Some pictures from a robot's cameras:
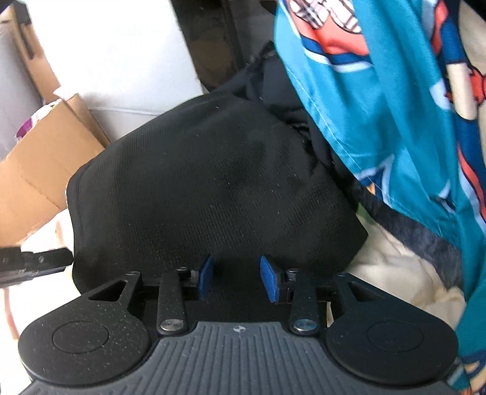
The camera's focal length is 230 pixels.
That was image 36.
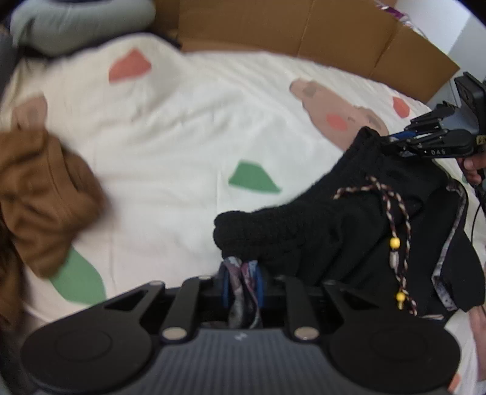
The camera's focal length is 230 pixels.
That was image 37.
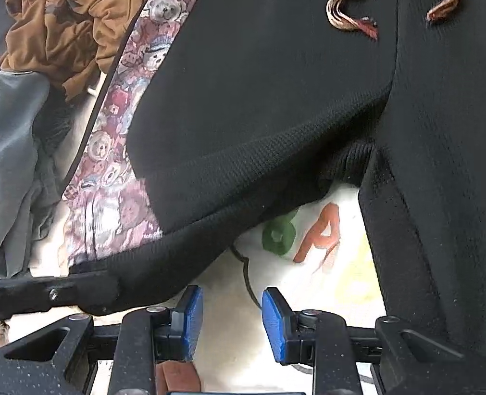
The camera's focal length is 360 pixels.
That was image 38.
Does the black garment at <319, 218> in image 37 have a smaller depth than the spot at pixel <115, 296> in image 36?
No.
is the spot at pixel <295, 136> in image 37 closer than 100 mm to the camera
No.
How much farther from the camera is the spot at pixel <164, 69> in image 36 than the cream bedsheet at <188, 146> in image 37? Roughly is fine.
81 mm.
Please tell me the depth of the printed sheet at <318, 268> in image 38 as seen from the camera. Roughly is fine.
Approx. 218 mm.
